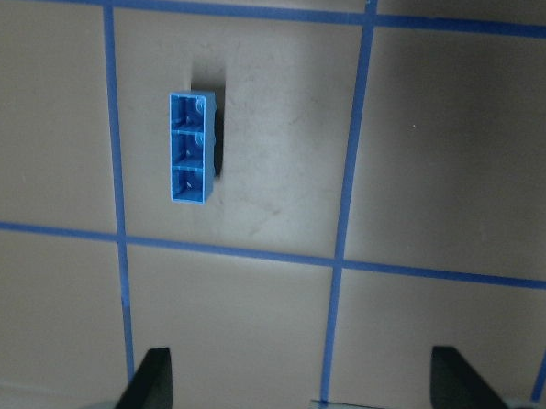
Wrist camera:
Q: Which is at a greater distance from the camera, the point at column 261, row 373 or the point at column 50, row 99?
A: The point at column 261, row 373.
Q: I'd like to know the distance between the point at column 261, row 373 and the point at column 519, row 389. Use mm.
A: About 281mm.
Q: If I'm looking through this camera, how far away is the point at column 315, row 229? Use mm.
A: About 420mm.
